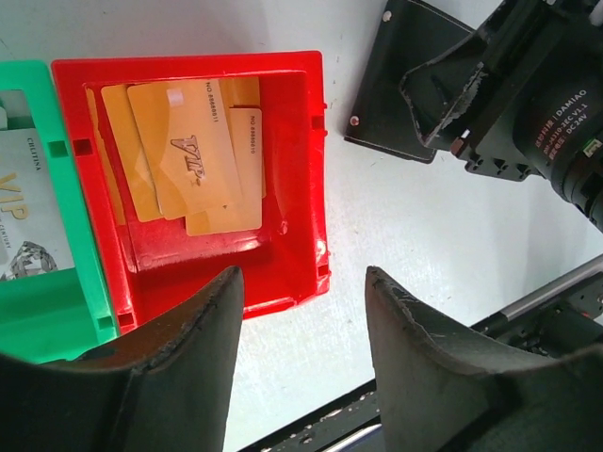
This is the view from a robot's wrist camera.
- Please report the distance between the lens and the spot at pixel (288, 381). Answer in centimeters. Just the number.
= 38.0
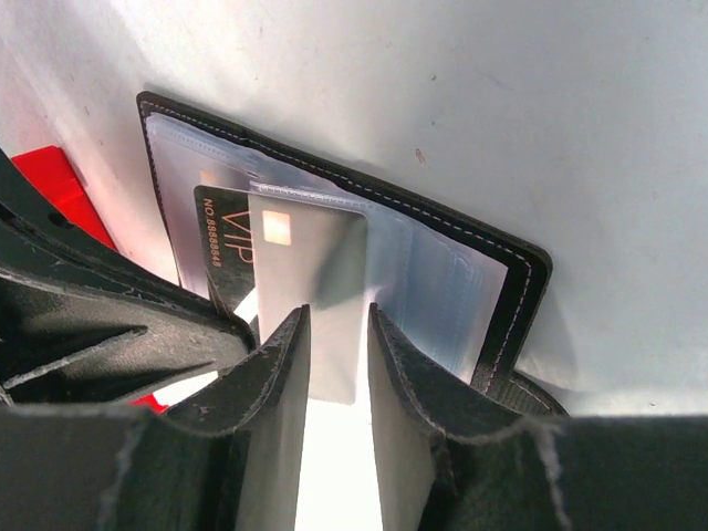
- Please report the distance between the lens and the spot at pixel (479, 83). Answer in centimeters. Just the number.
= 10.0
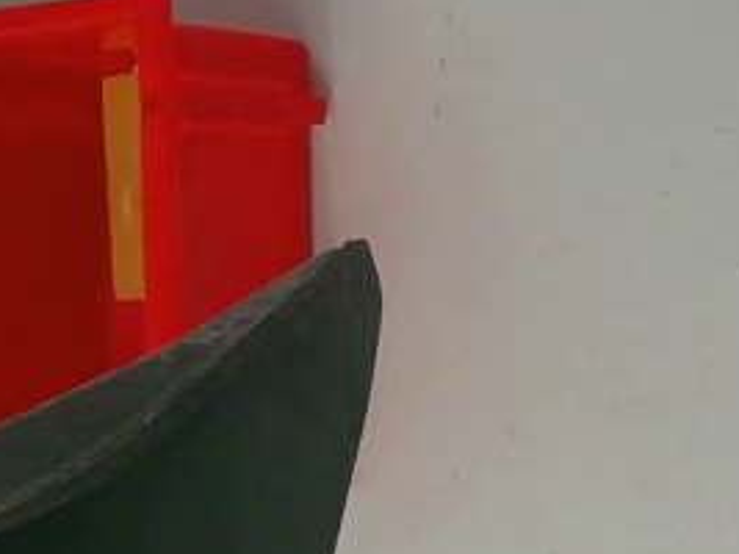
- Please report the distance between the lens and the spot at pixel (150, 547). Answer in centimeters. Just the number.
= 9.6
